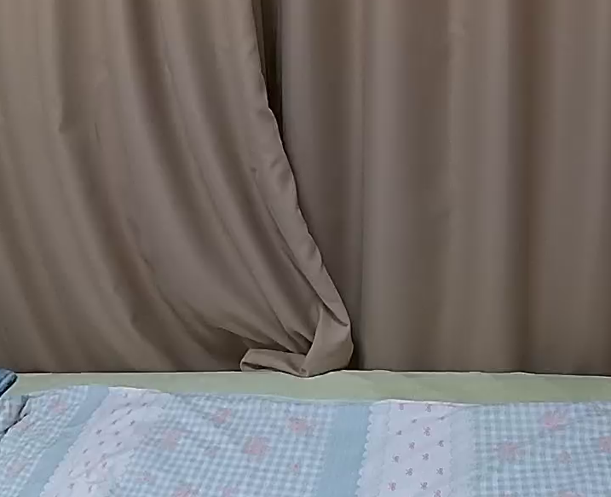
- camera-to-pixel column 133, row 330 distance: 1138 mm
- distance pixel column 396, row 472 to pixel column 422, row 165: 523 mm
- closer one (pixel column 162, row 77, pixel column 60, row 304): pixel column 162, row 77
- depth reading for pixel column 423, row 313: 1007 mm
- camera depth of pixel column 396, row 472: 721 mm
- pixel column 119, row 18 distance from viewpoint: 883 mm
- estimated 3D distance, pixel column 60, row 304 to pixel column 133, row 330: 250 mm
